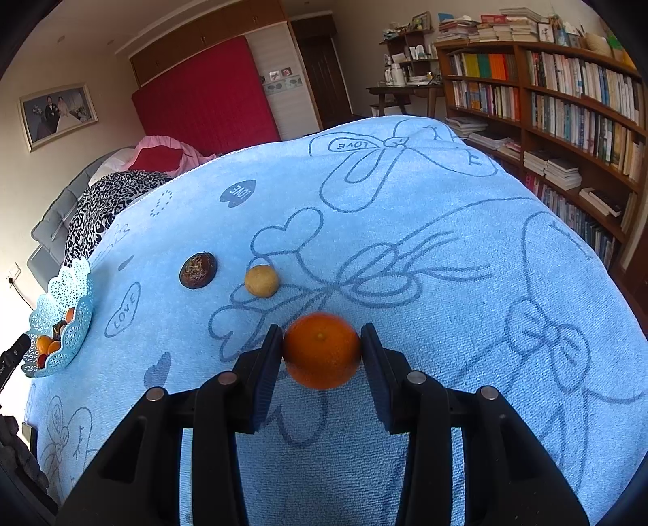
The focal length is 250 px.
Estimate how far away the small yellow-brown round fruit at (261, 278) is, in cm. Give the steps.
Real size ≈ 2.4 cm
Edges: (261, 265), (261, 297)
Apparent size = 297 − 265 = 32 px
Distance from the camera = focal length × real size / apparent size = 250 × 2.4 / 32 = 18.8 cm
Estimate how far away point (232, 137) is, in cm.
289.6
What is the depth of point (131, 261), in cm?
29.9
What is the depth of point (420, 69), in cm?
171.8
